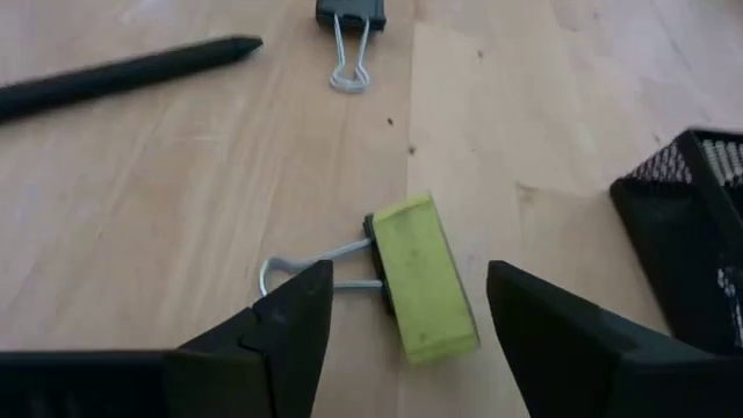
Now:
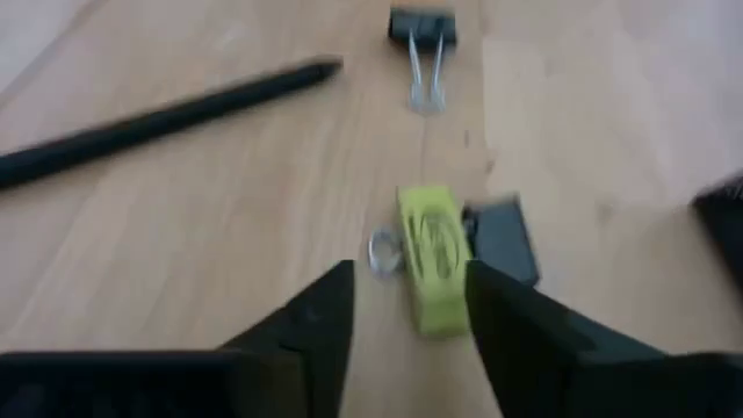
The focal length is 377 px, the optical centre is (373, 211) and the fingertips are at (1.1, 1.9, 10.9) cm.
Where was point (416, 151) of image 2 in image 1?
[335, 132]
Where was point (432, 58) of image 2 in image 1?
[359, 40]
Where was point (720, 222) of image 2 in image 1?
[635, 203]
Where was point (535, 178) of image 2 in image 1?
[458, 160]
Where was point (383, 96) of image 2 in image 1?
[305, 76]
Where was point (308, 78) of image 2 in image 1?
[221, 55]
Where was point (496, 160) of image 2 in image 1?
[419, 143]
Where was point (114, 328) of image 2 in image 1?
out of view
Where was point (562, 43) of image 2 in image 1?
[496, 31]
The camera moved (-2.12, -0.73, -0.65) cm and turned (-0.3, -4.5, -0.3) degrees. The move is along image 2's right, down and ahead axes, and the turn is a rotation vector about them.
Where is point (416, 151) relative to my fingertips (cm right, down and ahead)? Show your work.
Match in image 1: (335, 132)
Lens distortion: small
Without the rotation = (335, 132) rotated by (0.3, 4.5, 0.3) degrees = (365, 130)
Disparity in x = 365 - 416 = -51 px
Pixels from centre = 365 - 373 = -8 px
Depth = (focal length * move right - pixels from centre * move ahead) / disparity = (377 * (-2.12) - (-8) * (-0.65)) / (-51) = (-799.24 - 5.2) / (-51) = -804.44 / (-51) = 15.8 cm
Right of the camera = (x - centre x) * depth / focal length = (416 - 373) * 15.8 / 377 = 1.8 cm
Down from the camera = (y - centre y) * depth / focal length = (151 - 211) * 15.8 / 377 = -2.5 cm
From the fingertips = (right, down, depth) - fingertips = (1.8, -2.5, 15.8) - (1.1, 1.9, 10.9) = (0.7, -4.4, 4.9) cm
Would the fingertips close on that exact spot? no
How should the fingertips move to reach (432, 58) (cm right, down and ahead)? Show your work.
Match in image 1: (359, 40)
Lens distortion: small
Without the rotation = (359, 40) rotated by (0.3, 4.5, 0.3) degrees = (390, 38)
Disparity in x = 390 - 432 = -42 px
Pixels from centre = 390 - 373 = 17 px
Depth = (focal length * move right - pixels from centre * move ahead) / disparity = (377 * (-2.12) - 17 * (-0.65)) / (-42) = (-799.24 - (-11.05)) / (-42) = -788.19 / (-42) = 18.8 cm
Right of the camera = (x - centre x) * depth / focal length = (432 - 373) * 18.8 / 377 = 2.9 cm
Down from the camera = (y - centre y) * depth / focal length = (58 - 211) * 18.8 / 377 = -7.6 cm
From the fingertips = (right, down, depth) - fingertips = (2.9, -7.6, 18.8) - (1.1, 1.9, 10.9) = (1.8, -9.5, 7.9) cm
Would the fingertips close on that exact spot? no
